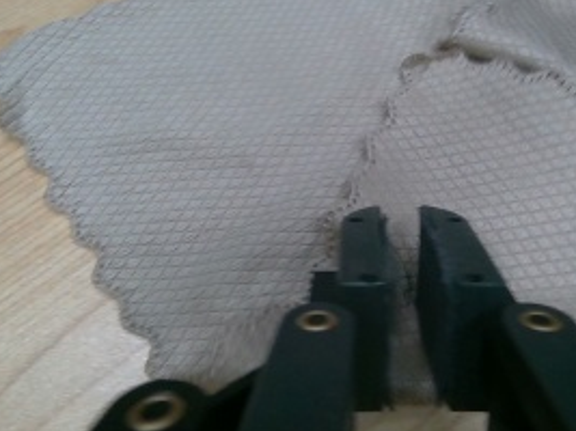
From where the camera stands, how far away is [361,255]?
0.081 m

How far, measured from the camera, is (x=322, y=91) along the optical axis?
12.5cm

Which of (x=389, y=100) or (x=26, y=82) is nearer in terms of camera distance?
(x=389, y=100)

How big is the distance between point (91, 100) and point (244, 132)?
54 millimetres

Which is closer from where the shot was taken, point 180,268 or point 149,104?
point 180,268

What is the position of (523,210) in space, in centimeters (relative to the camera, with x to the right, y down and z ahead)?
(5.0, -0.1, 9.4)

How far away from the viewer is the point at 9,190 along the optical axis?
5.40 inches

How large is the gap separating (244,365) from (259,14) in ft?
0.362

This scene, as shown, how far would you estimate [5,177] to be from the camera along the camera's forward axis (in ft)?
0.456

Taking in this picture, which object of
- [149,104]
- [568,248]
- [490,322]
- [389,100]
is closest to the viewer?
[490,322]

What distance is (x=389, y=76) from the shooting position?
124 mm

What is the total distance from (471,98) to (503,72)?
12mm

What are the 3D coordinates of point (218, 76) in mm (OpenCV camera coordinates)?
(-19, -39, 136)

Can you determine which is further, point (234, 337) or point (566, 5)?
point (566, 5)

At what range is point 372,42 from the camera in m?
0.135

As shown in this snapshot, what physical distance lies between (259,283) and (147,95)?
76mm

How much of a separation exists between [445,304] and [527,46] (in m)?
0.081

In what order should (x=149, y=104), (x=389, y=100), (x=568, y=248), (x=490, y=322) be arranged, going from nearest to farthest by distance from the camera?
(x=490, y=322)
(x=568, y=248)
(x=389, y=100)
(x=149, y=104)

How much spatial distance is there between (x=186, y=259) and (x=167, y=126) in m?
0.043

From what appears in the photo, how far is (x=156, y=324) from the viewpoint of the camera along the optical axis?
0.099m

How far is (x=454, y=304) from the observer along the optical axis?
0.233 feet

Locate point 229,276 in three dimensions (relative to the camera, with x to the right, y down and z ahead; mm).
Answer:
(-12, 13, 100)

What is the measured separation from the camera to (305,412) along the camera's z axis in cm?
5.4
